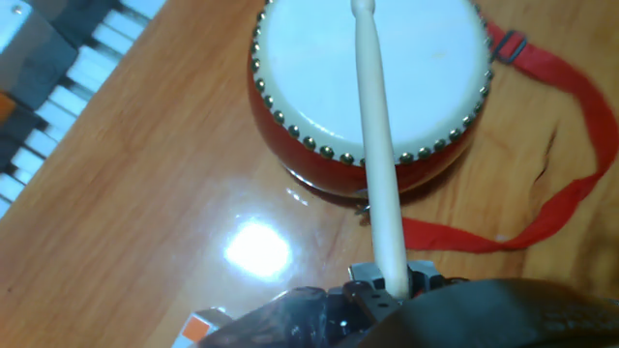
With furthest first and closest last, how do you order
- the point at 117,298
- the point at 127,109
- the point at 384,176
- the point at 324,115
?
the point at 127,109 → the point at 117,298 → the point at 324,115 → the point at 384,176

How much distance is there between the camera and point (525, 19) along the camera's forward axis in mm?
424

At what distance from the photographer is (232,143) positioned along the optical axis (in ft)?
1.29

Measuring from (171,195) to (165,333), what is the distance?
113 mm

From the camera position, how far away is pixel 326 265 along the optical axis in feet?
1.20

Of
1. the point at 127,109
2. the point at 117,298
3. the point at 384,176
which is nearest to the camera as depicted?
the point at 384,176

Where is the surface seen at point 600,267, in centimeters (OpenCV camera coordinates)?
(23.7, 7.5, 36.6)

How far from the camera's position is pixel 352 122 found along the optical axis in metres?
0.28

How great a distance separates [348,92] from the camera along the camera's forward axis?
282 mm

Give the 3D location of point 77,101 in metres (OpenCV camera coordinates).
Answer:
(-0.219, -0.070, 0.405)

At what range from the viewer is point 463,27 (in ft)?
0.97

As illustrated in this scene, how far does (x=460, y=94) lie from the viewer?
11.23 inches

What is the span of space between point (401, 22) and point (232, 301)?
0.818 feet

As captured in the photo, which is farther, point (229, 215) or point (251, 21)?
point (251, 21)

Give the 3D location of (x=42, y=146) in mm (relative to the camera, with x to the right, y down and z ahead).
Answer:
(-245, -27, 394)

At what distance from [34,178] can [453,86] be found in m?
0.35

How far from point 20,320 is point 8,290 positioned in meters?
0.03

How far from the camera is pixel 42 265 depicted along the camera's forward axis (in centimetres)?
36.6

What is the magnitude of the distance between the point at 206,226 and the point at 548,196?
29.7 cm

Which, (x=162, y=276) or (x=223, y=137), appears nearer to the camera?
(x=162, y=276)

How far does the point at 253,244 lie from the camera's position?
37.1 cm

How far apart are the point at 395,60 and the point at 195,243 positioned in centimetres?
21.9

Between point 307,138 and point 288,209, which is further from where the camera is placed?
point 288,209
